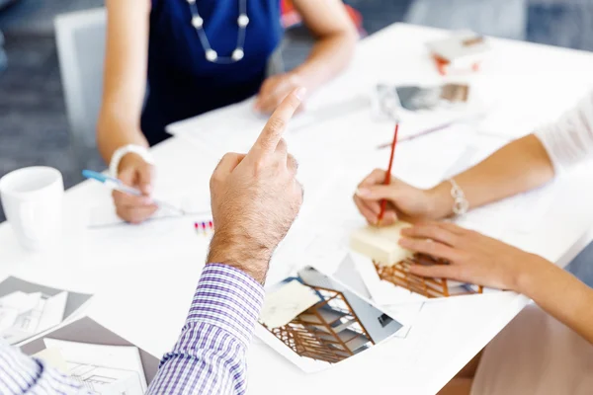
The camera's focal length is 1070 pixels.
1. Could you figure out which of the blue pen located at column 125, row 188 and pixel column 200, row 73 is farther away?
1. the blue pen located at column 125, row 188
2. pixel column 200, row 73
2
2. How far into the scene is the printed photograph located at column 321, row 320, counting from the camera?
1. 123 centimeters
2. 63 centimeters
1
3. Tell me the distance between the camera and pixel column 375, row 329.
1. 121 centimeters
2. 219 centimeters
3. 67 centimeters
4. 394 centimeters
1
4. From the printed photograph located at column 321, row 320, how far is the blue pen located at column 125, row 188?
1. 34 centimeters
2. 21 centimeters
1
5. Depth of pixel column 217, row 280 from the viewer?
1. 44 centimeters
2. 70 centimeters
3. 27 centimeters
4. 111 centimeters
4
